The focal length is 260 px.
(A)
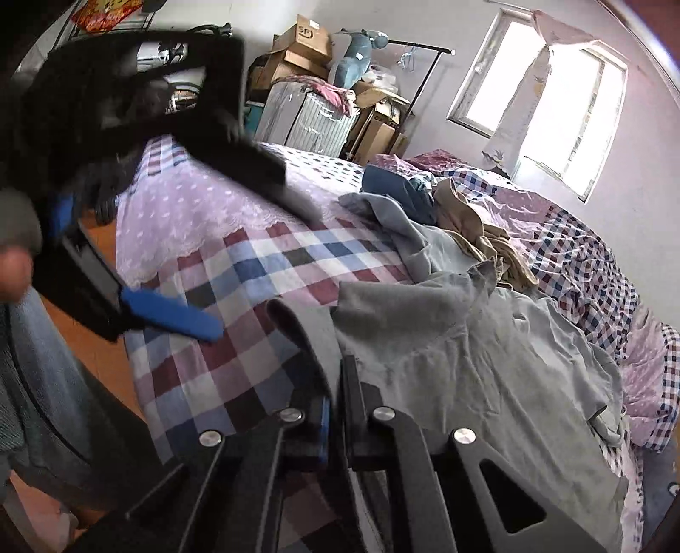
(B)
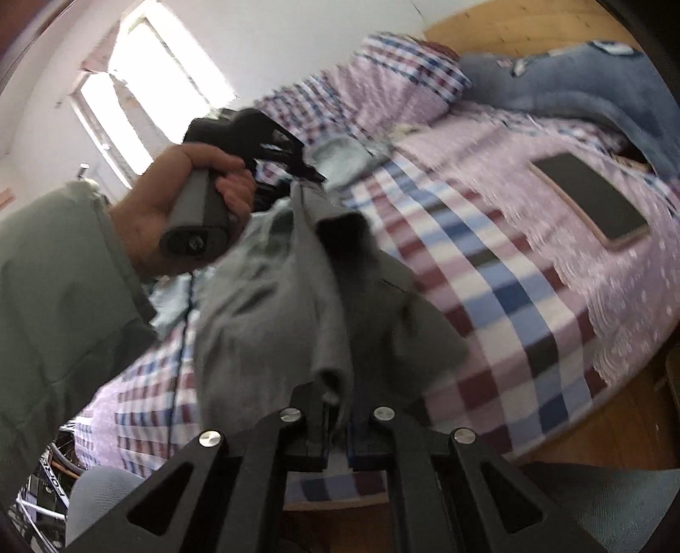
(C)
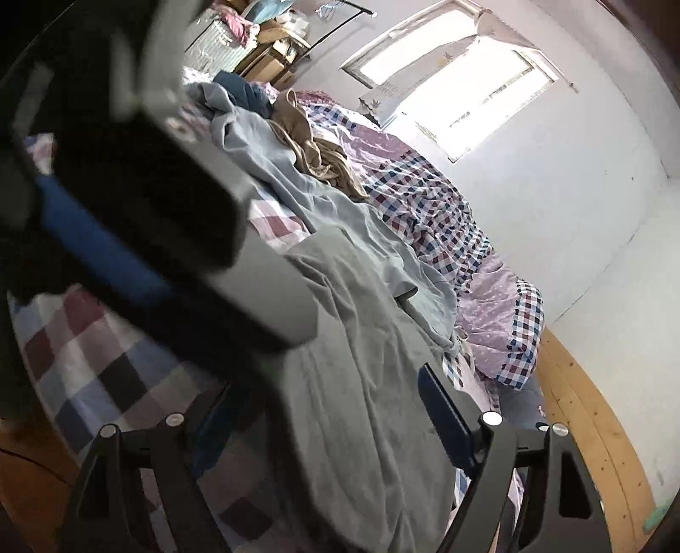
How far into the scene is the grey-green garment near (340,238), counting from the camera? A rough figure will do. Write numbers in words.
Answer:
Ten inches.
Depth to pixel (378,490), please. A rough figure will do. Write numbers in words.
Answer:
Five inches.
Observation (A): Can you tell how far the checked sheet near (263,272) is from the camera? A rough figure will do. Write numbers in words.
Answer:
Eight inches.
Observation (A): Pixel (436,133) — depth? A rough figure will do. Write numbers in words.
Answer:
Fifty-one inches.
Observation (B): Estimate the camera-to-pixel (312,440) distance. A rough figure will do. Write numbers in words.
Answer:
Three inches.
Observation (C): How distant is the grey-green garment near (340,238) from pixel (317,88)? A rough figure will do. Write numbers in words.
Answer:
Sixty-three inches.
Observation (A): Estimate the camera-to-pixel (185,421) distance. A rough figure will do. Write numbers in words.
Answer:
Five inches.
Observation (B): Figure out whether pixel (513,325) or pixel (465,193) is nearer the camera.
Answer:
Pixel (513,325).
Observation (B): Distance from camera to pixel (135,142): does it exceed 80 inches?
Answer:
No.
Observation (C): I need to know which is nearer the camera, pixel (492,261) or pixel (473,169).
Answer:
Pixel (492,261).
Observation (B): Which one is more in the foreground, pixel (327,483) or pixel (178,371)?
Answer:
Pixel (327,483).
